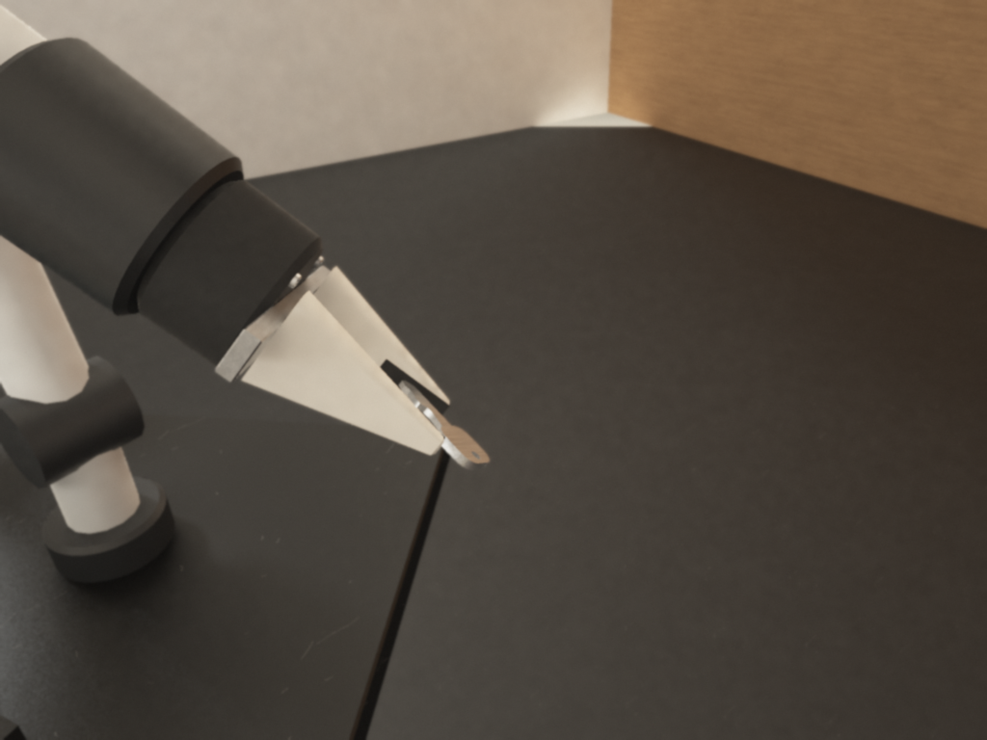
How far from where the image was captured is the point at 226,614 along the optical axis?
53.3cm

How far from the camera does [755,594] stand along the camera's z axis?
1.425 meters

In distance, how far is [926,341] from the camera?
2.187 meters

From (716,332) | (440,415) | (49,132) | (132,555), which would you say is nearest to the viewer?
(49,132)

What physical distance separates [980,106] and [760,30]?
1088 millimetres

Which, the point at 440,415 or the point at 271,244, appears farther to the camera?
the point at 440,415

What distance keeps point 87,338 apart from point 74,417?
2.119 meters

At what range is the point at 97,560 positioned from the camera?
548 millimetres

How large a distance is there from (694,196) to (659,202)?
177mm

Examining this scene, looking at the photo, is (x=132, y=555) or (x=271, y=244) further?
(x=132, y=555)

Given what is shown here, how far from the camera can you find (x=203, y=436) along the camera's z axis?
714 millimetres

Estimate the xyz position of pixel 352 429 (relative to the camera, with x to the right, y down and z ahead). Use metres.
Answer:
(-0.132, 0.055, 0.716)

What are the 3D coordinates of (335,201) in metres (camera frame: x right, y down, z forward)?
(-0.701, -0.748, 3.402)

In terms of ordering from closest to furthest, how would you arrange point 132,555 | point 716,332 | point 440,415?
1. point 440,415
2. point 132,555
3. point 716,332

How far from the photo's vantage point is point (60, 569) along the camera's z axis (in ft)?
1.840

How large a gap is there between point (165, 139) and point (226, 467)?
1.613 ft

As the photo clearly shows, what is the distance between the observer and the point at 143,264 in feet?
0.739

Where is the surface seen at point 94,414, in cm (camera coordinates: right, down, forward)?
(-26.9, 3.0, 51.7)

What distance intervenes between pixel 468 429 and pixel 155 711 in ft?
4.726

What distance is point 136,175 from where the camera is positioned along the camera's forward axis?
22.0 centimetres

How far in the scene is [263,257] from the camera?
233 millimetres

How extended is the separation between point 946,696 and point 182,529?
1.226 m
